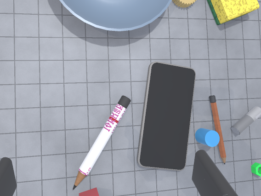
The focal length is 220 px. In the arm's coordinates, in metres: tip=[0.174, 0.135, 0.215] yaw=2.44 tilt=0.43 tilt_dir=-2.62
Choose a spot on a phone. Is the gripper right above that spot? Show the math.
Phone: at (166, 117)
Where the gripper would land: (80, 122)
Gap right in the picture ≈ 0.116 m
Gap up in the picture ≈ 0.002 m
Picture right, in the arm's axes = (cos(yaw), sin(yaw)) = (cos(2.44), sin(2.44)) = (-0.764, 0.645)
Picture up, in the arm's axes = (-sin(yaw), cos(yaw)) = (-0.645, -0.764)
Move = gap right * picture right + gap up * picture up = 0.116 * (-0.764, 0.645) + 0.002 * (-0.645, -0.764) = (-0.090, 0.073) m
Target = tip + move = (0.174, 0.135) + (-0.090, 0.073) = (0.084, 0.208) m
Distance to move = sqrt((-0.090)^2 + 0.073^2) = 0.116 m
Lined up (within 0.02 m)? 0.116 >= 0.02, so no
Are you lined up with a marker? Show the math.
Marker: at (102, 139)
Where the gripper would land: (80, 122)
Gap right in the picture ≈ 0.025 m
Gap up in the picture ≈ -0.021 m
Picture right, in the arm's axes = (cos(yaw), sin(yaw)) = (cos(2.44), sin(2.44)) = (-0.764, 0.645)
Picture up, in the arm's axes = (-sin(yaw), cos(yaw)) = (-0.645, -0.764)
Move = gap right * picture right + gap up * picture up = 0.025 * (-0.764, 0.645) + (-0.021) * (-0.645, -0.764) = (-0.006, 0.032) m
Target = tip + move = (0.174, 0.135) + (-0.006, 0.032) = (0.168, 0.167) m
Distance to move = sqrt((-0.006)^2 + 0.032^2) = 0.033 m
Lined up (within 0.02 m)? 0.033 >= 0.02, so no
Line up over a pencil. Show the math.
Pencil: at (218, 127)
Where the gripper would land: (80, 122)
Gap right in the picture ≈ 0.193 m
Gap up in the picture ≈ -0.016 m
Picture right, in the arm's axes = (cos(yaw), sin(yaw)) = (cos(2.44), sin(2.44)) = (-0.764, 0.645)
Picture up, in the arm's axes = (-sin(yaw), cos(yaw)) = (-0.645, -0.764)
Move = gap right * picture right + gap up * picture up = 0.193 * (-0.764, 0.645) + (-0.016) * (-0.645, -0.764) = (-0.137, 0.137) m
Target = tip + move = (0.174, 0.135) + (-0.137, 0.137) = (0.037, 0.272) m
Distance to move = sqrt((-0.137)^2 + 0.137^2) = 0.194 m
Lined up before moving (within 0.02 m)? 0.194 >= 0.02, so no
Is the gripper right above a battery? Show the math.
Battery: at (247, 120)
Where the gripper would land: (80, 122)
Gap right in the picture ≈ 0.236 m
Gap up in the picture ≈ -0.008 m
Picture right, in the arm's axes = (cos(yaw), sin(yaw)) = (cos(2.44), sin(2.44)) = (-0.764, 0.645)
Picture up, in the arm's axes = (-sin(yaw), cos(yaw)) = (-0.645, -0.764)
Move = gap right * picture right + gap up * picture up = 0.236 * (-0.764, 0.645) + (-0.008) * (-0.645, -0.764) = (-0.175, 0.158) m
Target = tip + move = (0.174, 0.135) + (-0.175, 0.158) = (-0.001, 0.293) m
Distance to move = sqrt((-0.175)^2 + 0.158^2) = 0.236 m
Lined up (within 0.02 m)? 0.236 >= 0.02, so no
